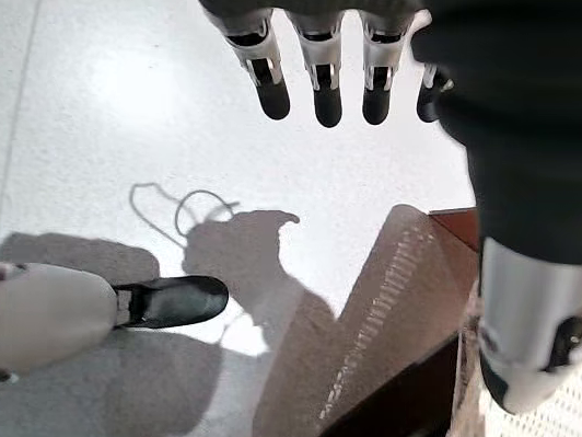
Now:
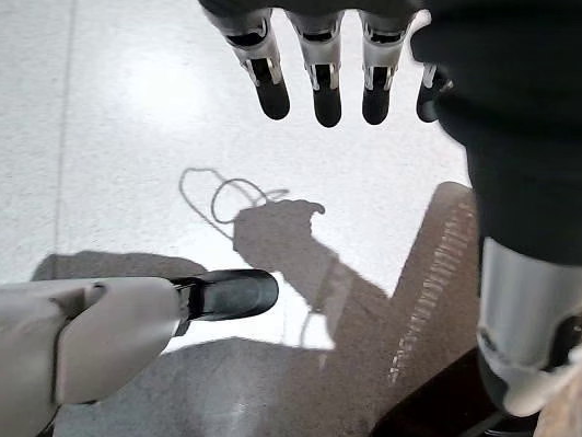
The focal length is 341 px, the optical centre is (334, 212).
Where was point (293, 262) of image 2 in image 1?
[246, 272]
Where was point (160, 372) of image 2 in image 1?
[94, 380]
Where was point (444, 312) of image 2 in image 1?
[390, 331]
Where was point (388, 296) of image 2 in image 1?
[337, 312]
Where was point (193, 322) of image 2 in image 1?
[133, 328]
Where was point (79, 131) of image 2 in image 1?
[30, 126]
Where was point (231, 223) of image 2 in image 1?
[183, 231]
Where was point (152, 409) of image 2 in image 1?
[82, 417]
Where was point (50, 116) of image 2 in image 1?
[2, 108]
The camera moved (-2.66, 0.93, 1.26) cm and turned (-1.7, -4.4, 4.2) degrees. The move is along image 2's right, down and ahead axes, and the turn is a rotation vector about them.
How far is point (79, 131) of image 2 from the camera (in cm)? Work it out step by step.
Match in image 1: (30, 126)
Lens distortion: small
Corrected for the turn = (30, 126) rotated by (1.7, 4.4, -4.2) degrees = (67, 141)
Parallax in x = 67 - 79 = -12 px
Pixels from centre = 67 - 334 = -267 px
Depth = (focal length * move right - pixels from centre * move ahead) / parallax = (341 * (-2.66) - (-267) * 1.26) / (-12) = (-907.06 - (-336.42)) / (-12) = -570.64 / (-12) = 47.6 cm
